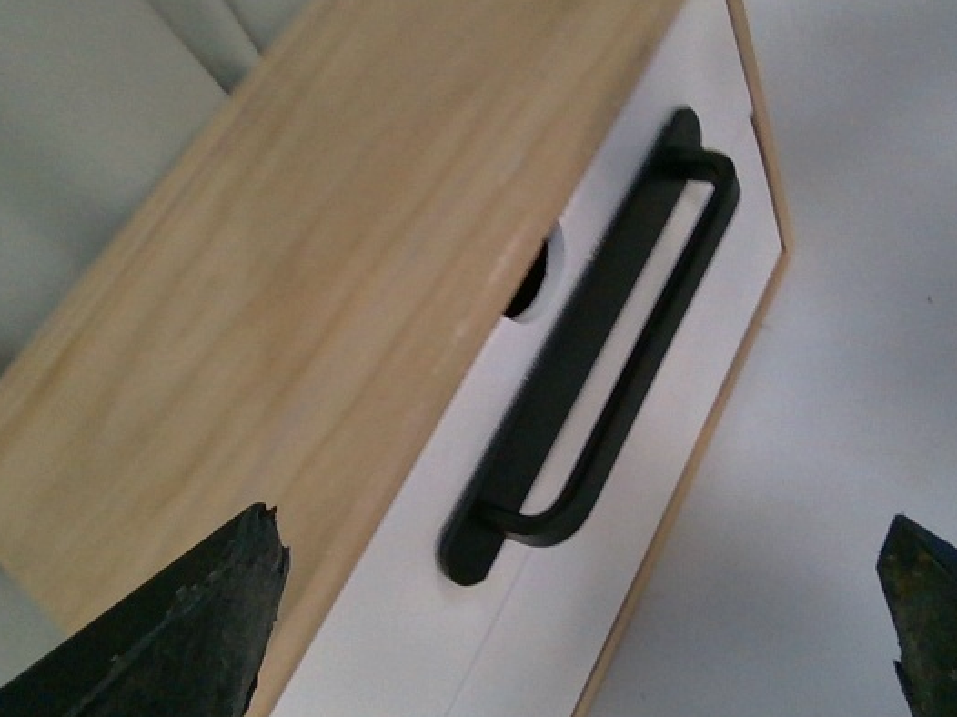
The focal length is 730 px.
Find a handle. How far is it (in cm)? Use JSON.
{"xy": [486, 519], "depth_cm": 23.2}
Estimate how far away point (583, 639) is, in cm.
33.2
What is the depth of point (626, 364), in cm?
23.8
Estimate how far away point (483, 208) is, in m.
0.242
